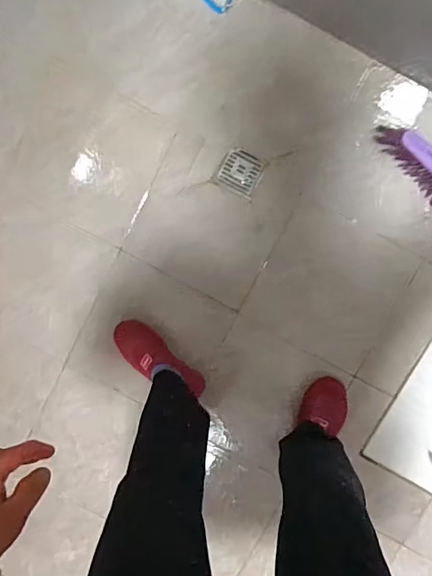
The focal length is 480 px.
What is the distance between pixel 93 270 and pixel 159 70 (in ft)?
1.538

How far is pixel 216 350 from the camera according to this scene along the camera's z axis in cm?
113.4

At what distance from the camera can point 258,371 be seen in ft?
3.696

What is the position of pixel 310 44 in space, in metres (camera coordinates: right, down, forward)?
(0.210, -0.534, 1.038)

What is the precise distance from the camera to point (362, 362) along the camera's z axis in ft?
3.438

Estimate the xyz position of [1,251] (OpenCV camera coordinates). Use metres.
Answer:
(-0.506, -0.087, 1.181)

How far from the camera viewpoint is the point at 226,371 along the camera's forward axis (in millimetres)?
1151

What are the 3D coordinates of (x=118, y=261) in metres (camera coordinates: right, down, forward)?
(-0.222, -0.061, 1.129)

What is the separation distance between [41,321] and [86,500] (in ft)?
1.509

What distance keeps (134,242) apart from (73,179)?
19.5 cm

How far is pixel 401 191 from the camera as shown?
993 millimetres

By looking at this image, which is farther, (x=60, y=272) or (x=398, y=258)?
(x=60, y=272)

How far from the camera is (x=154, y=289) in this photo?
1128mm

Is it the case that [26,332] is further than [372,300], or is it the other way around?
[26,332]

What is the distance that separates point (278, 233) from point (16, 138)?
636mm

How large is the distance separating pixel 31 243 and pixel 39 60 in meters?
0.406

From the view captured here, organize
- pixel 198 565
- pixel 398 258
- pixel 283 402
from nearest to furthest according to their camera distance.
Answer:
pixel 198 565 → pixel 398 258 → pixel 283 402

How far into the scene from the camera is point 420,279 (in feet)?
3.310

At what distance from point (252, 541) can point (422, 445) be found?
0.472m

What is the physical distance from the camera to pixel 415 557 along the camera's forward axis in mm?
1095

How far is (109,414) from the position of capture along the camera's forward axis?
1175 millimetres

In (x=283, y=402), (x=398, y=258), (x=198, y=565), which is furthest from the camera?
(x=283, y=402)

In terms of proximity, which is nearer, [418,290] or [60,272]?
[418,290]
